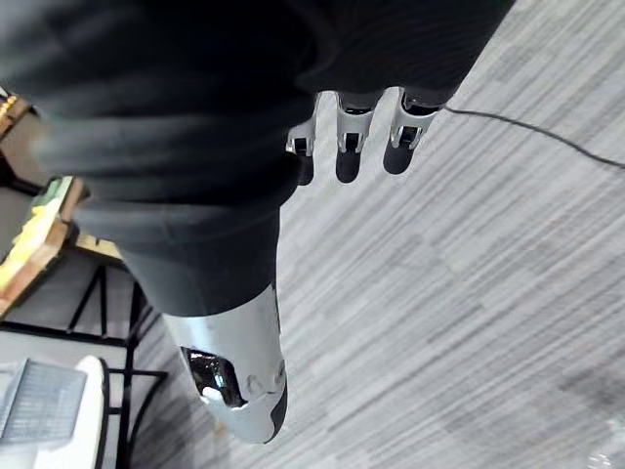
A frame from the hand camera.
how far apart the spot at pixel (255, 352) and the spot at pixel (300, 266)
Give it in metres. Best guess: 1.026 metres.
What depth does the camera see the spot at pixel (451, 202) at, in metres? The spot at pixel (451, 202) sits about 0.765 metres away.
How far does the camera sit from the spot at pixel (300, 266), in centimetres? That's 111.5 centimetres.
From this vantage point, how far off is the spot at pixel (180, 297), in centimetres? Roughly 7.1 centimetres from the viewpoint.
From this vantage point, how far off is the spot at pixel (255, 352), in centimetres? Roughly 9.0 centimetres.
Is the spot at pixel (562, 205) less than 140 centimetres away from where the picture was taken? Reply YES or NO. YES
